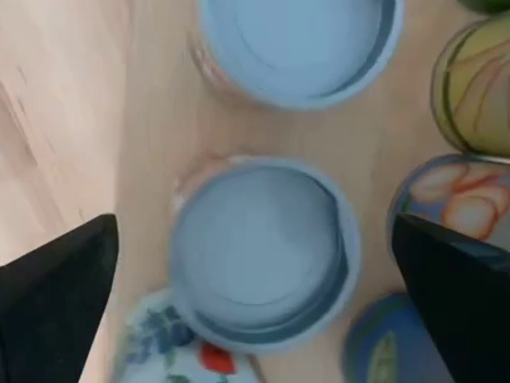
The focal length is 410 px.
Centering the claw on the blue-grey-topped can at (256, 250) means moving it 0.0 inches to the left and 0.7 inches down.
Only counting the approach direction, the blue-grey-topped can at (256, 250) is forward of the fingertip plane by 0.7 inches.
